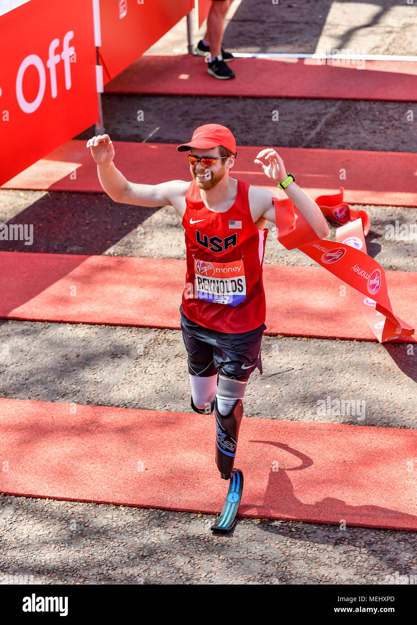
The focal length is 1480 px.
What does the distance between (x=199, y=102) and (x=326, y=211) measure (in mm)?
6336

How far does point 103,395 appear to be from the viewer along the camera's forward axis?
11.3 metres

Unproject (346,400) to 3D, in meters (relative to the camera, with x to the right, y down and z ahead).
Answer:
(1.03, 0.66, 11.05)

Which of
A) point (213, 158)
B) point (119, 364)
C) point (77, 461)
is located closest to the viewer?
point (213, 158)

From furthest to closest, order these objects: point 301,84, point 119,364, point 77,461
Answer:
point 301,84
point 119,364
point 77,461

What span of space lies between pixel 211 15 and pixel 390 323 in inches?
464

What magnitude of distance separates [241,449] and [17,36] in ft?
21.6

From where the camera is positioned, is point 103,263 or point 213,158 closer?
point 213,158

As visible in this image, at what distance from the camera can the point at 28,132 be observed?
16.3 metres

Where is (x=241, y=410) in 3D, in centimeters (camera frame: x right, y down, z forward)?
(19, 58, 876)

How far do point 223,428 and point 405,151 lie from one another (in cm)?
1072

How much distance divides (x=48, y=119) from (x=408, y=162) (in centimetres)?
448

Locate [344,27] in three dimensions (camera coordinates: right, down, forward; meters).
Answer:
(2.49, -5.21, 27.08)

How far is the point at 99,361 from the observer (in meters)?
12.1

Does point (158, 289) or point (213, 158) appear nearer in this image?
point (213, 158)

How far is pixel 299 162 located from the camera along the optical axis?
1823 centimetres

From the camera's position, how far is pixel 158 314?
13.1 m

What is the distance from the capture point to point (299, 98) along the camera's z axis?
21.7 meters

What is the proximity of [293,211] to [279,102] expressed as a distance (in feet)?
44.7

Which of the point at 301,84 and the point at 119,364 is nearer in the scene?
the point at 119,364

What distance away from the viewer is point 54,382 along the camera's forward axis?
38.3 ft

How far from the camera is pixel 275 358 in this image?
12047 mm

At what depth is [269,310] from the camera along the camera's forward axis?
13.1 meters
